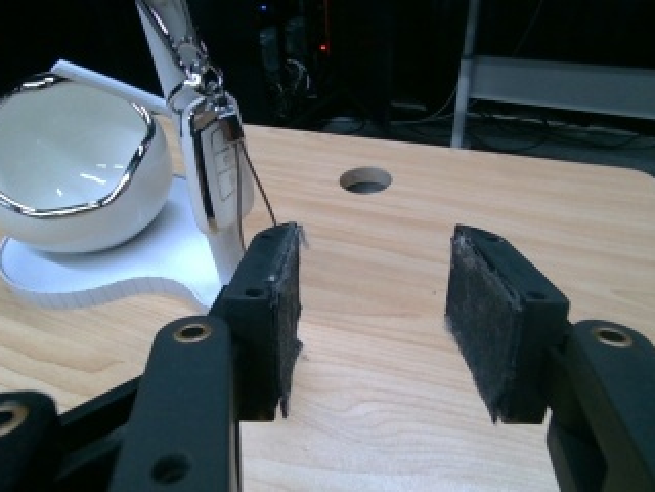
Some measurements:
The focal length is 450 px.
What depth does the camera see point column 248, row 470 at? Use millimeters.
I'd say 217 millimetres.
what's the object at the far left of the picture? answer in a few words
a white bowl with a silver rim
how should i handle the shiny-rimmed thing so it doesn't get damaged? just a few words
gently, without knocking it
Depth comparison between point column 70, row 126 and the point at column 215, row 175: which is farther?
Point column 70, row 126, I'd say.
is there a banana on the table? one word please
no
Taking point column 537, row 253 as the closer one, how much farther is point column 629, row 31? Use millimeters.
Depth difference is 1127 millimetres.
